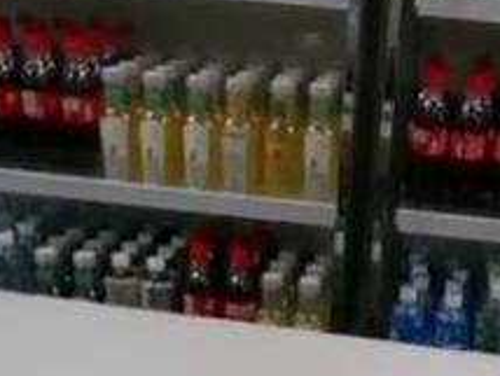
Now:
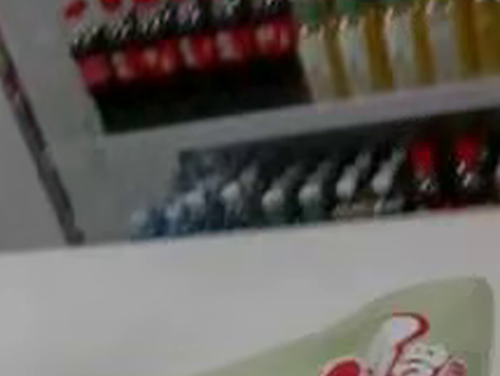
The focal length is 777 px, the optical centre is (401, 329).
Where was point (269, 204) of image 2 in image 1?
[42, 258]
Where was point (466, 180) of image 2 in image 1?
[234, 279]
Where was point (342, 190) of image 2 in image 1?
[117, 261]
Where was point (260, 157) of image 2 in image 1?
[42, 212]
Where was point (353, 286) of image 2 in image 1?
[71, 356]
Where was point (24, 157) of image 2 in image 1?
out of view
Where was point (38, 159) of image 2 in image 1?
out of view
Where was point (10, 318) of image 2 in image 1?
out of view
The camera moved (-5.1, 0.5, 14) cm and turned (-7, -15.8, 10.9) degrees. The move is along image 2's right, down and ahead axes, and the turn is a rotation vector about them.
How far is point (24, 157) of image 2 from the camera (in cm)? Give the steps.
In image 1: out of view, so can't triangulate
Depth by eye: about 230.6 cm
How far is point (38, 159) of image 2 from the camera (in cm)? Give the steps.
In image 1: out of view, so can't triangulate
Depth by eye: about 138.3 cm
